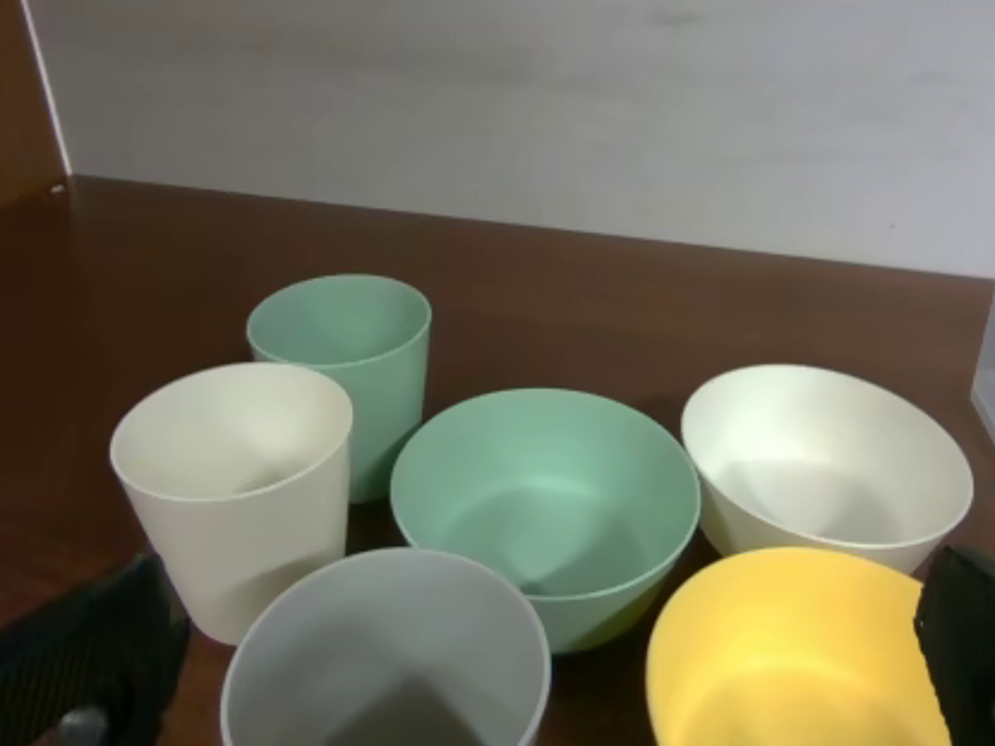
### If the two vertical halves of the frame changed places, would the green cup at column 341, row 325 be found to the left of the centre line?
No

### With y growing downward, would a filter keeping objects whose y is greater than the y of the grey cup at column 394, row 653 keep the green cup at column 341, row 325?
No

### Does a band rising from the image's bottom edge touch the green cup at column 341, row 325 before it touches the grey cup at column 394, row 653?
No

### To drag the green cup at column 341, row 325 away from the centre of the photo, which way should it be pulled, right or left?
Left

